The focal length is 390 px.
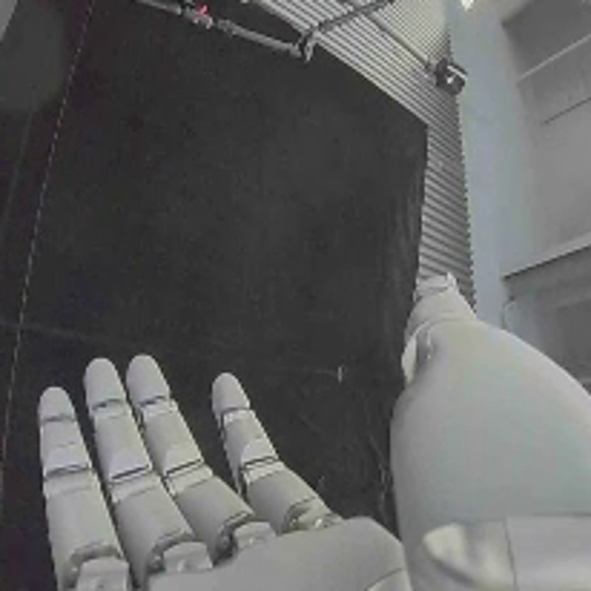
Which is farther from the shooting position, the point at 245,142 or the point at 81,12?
the point at 245,142

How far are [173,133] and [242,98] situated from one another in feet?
0.799

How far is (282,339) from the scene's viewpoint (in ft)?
3.795

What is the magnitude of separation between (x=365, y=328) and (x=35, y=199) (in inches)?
42.01

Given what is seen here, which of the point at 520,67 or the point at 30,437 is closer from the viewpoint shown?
the point at 30,437

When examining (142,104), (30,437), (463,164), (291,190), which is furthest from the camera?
(463,164)

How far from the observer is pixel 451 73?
1158mm

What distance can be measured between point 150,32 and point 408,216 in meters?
1.083

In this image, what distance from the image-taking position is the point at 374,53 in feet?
5.372

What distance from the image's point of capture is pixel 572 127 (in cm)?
219.6

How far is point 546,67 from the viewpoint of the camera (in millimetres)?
2345

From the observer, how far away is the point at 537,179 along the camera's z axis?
8.126 feet

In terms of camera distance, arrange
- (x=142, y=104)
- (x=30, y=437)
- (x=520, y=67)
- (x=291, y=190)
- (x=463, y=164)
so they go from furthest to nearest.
(x=520, y=67) > (x=463, y=164) > (x=291, y=190) > (x=142, y=104) > (x=30, y=437)

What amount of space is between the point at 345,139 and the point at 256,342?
0.679 meters

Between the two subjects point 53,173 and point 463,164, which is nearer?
point 53,173

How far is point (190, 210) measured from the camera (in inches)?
40.10

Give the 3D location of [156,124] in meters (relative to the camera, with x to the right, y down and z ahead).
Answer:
(-0.379, -0.362, 0.970)

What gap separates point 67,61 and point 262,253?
689mm

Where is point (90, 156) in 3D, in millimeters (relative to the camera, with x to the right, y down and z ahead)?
(-517, -274, 877)

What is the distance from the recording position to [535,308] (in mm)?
2199

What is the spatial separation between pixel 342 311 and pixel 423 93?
1177mm

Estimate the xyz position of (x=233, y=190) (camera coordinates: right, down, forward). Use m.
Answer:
(-0.180, -0.240, 1.093)

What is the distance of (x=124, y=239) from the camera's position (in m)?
0.919
